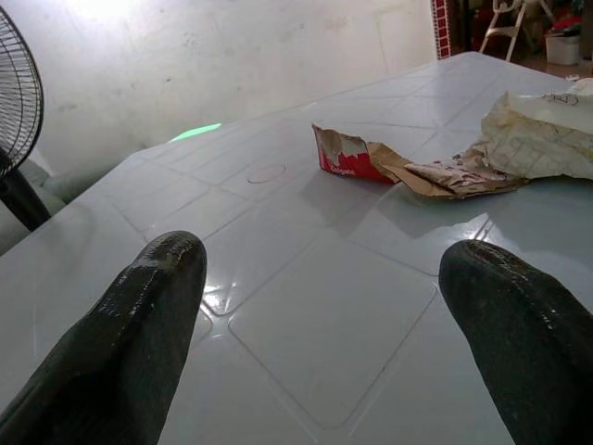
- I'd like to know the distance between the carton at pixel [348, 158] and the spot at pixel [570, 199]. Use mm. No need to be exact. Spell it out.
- One hundred eighty-four millimetres
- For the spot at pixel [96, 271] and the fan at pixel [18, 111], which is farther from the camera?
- The fan at pixel [18, 111]
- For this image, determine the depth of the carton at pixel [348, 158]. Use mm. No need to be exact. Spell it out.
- Three hundred sixty-nine millimetres
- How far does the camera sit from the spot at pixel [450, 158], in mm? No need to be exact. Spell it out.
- Three hundred sixty-two millimetres
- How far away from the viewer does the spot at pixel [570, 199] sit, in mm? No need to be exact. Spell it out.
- Two hundred fifty-two millimetres
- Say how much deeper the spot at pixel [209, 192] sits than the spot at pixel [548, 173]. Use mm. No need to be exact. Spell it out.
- Two hundred thirteen millimetres
